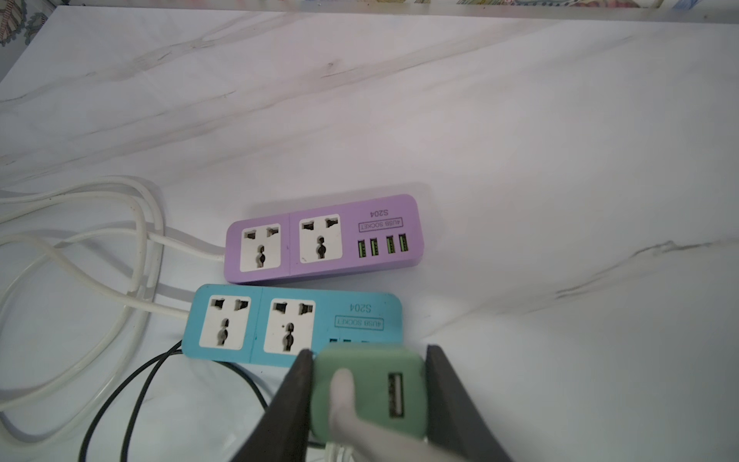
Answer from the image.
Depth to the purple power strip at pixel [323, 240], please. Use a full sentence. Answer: The depth of the purple power strip at pixel [323, 240] is 0.205 m.
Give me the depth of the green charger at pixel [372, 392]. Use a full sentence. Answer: The picture puts the green charger at pixel [372, 392] at a depth of 0.084 m.
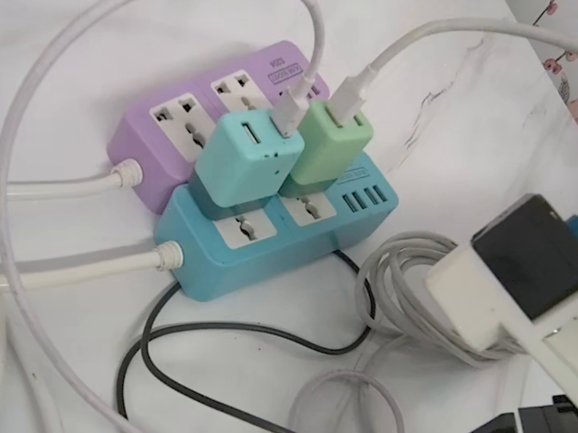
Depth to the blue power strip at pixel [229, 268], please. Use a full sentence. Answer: The depth of the blue power strip at pixel [229, 268] is 0.245 m.
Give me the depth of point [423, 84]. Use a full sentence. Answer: The picture puts point [423, 84] at a depth of 0.524 m.
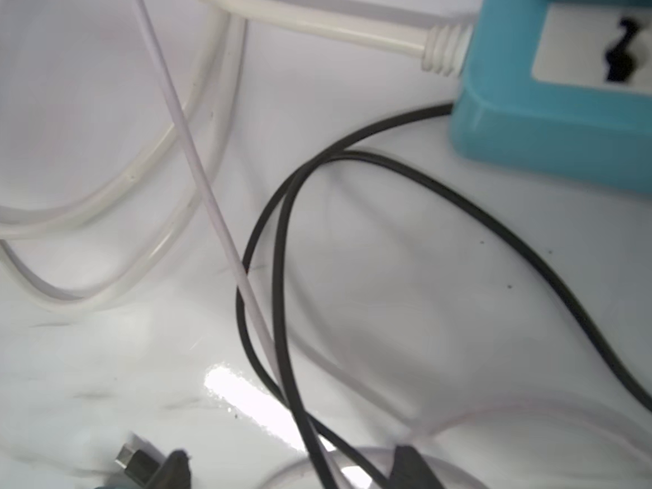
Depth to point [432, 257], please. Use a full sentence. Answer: The depth of point [432, 257] is 0.130 m.
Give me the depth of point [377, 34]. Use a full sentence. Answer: The picture puts point [377, 34] at a depth of 0.131 m.
